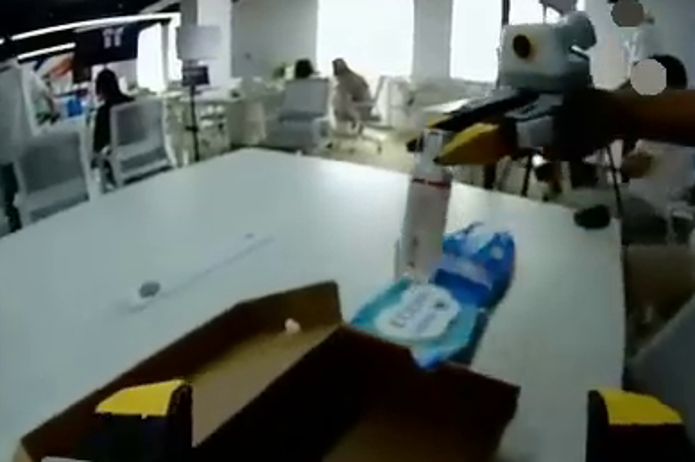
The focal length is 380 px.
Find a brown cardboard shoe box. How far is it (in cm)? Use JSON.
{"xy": [341, 453], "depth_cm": 27.2}
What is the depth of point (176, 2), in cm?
488.2
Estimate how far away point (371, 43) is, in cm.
475.4
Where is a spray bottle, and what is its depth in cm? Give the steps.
Location: (429, 194)
Opposite edges: (415, 279), (436, 130)
Size in pixels = √((436 − 415)² + (279 − 130)²) = 150 px
Real size ≈ 11.3 cm
Distance from the camera = focal length × real size ÷ size in pixels = 380 × 11.3 ÷ 150 = 28.6 cm
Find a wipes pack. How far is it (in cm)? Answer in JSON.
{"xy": [436, 317], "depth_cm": 40.0}
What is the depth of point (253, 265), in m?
0.554
